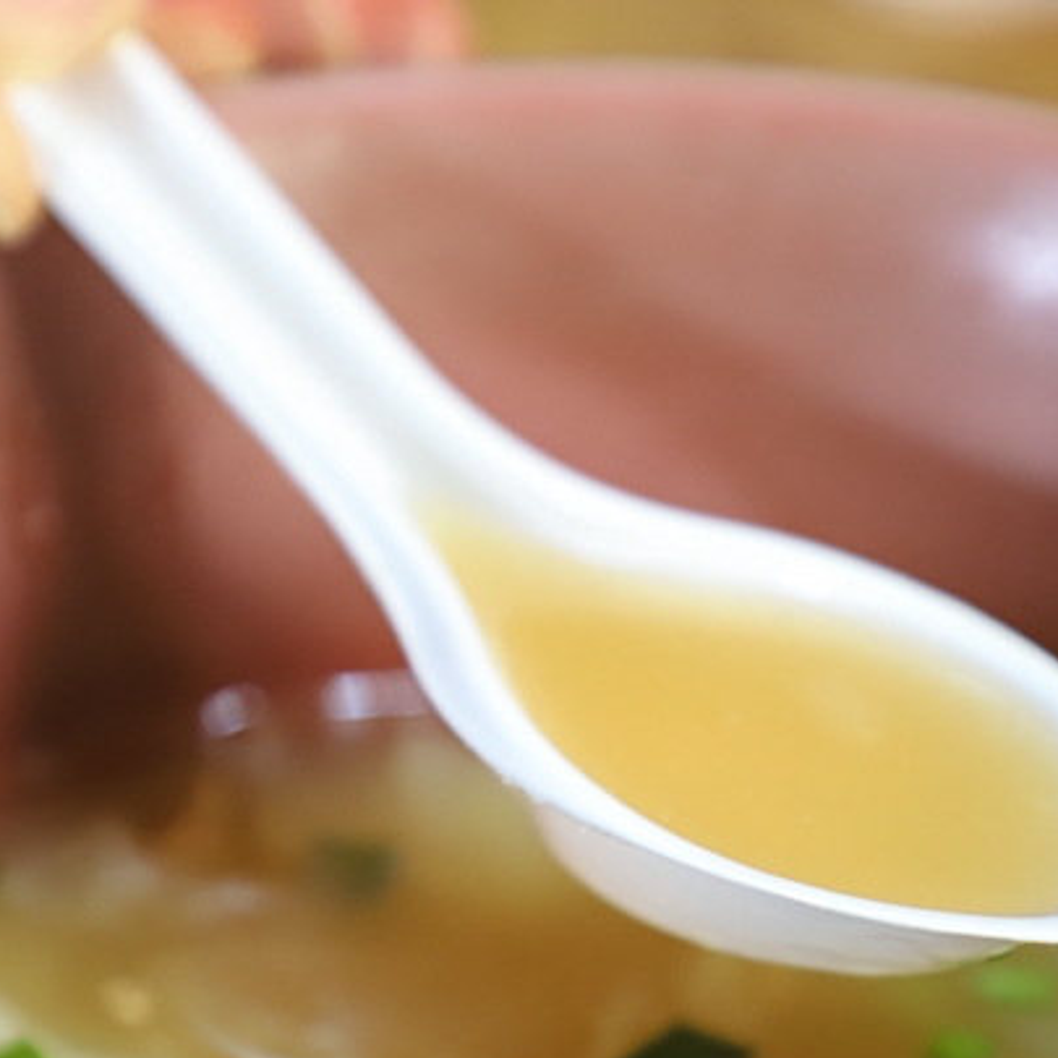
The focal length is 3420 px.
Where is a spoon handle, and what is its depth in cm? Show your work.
Pixel: (257, 296)
Opposite edges: (50, 82), (471, 505)
Apparent span = sqrt((471 - 50)^2 + (505 - 82)^2) = 597 px
True span: about 4.9 cm
Depth = focal length * true span / apparent span = 3420 * 4.9 / 597 = 28.1 cm
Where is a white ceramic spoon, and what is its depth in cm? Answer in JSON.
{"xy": [492, 476], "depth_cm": 28.6}
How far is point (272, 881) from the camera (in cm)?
29.3
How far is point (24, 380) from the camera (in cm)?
28.0
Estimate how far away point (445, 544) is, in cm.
28.6
